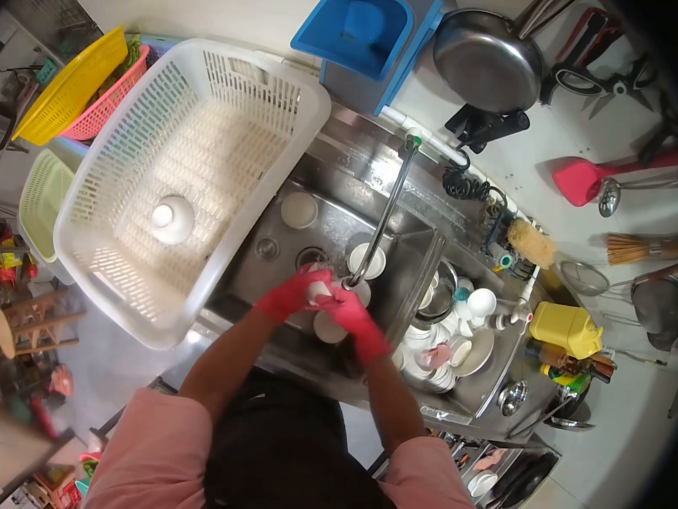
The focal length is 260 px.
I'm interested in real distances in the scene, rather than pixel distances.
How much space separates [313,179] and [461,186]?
0.515m

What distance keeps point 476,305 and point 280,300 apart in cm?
68.6

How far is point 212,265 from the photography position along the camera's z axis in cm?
35.8

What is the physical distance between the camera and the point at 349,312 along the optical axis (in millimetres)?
519

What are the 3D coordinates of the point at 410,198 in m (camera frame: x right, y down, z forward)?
(0.187, -0.145, 0.649)

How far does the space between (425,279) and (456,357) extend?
43.2cm

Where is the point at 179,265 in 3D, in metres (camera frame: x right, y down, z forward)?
(-0.362, 0.023, 0.512)

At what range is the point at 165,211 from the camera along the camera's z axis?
45.0 cm

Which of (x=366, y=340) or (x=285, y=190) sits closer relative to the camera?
(x=366, y=340)

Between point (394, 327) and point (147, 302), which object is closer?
point (147, 302)

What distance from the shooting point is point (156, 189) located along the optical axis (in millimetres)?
504

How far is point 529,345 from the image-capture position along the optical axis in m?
0.733

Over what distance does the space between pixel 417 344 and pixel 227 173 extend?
2.561 ft

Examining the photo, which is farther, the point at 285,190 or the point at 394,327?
the point at 285,190

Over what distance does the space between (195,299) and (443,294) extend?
79.9 cm

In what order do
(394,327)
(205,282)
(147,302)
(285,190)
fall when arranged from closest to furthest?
(205,282)
(147,302)
(394,327)
(285,190)

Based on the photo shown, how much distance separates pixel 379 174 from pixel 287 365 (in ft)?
1.722

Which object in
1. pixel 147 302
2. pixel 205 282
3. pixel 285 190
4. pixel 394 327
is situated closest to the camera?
pixel 205 282

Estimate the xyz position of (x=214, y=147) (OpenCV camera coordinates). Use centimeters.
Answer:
(-28.9, -25.9, 53.1)

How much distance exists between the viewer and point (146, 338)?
0.326 m

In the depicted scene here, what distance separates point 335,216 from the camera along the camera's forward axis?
0.870 metres

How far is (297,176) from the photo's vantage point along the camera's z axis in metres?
0.858

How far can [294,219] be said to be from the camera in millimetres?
787
